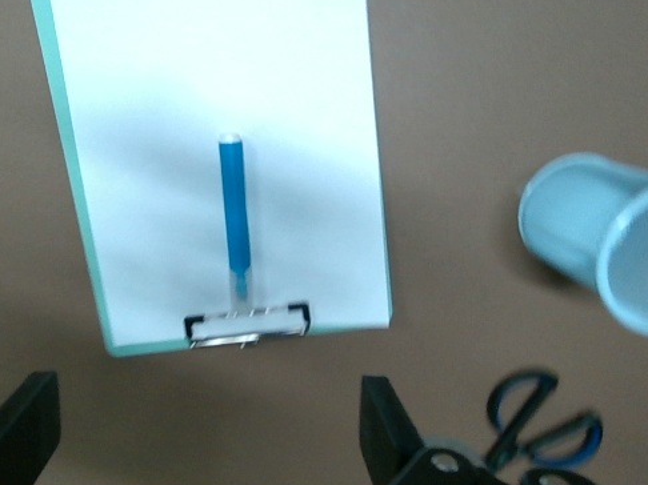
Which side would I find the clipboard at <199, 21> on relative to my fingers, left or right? left
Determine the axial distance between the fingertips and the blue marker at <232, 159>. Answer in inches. 8.0 inches
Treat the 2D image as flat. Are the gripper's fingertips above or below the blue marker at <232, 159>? below
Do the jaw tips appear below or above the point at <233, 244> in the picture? below
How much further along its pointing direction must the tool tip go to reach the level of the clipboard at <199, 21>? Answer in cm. 20.3 centimeters
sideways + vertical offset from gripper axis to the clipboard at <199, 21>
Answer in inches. left by 0.8 inches / up by 6.2 inches
